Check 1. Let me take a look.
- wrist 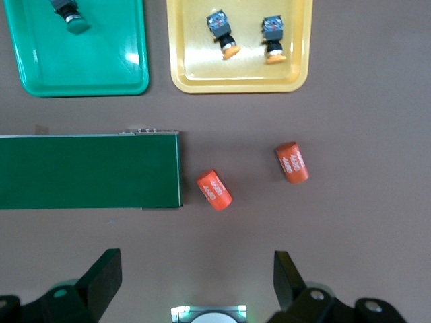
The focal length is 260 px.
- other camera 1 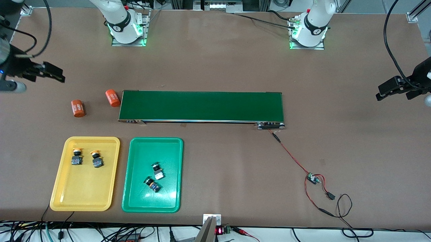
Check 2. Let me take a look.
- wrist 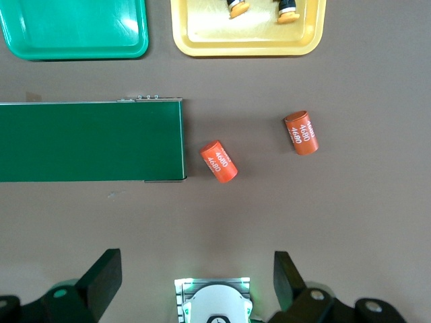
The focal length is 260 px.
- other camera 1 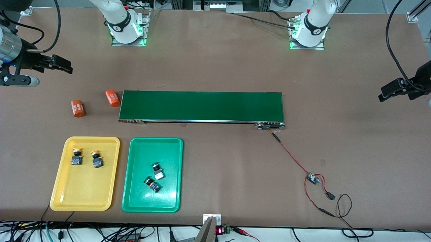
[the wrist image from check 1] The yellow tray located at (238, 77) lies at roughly 531 mm from the camera.
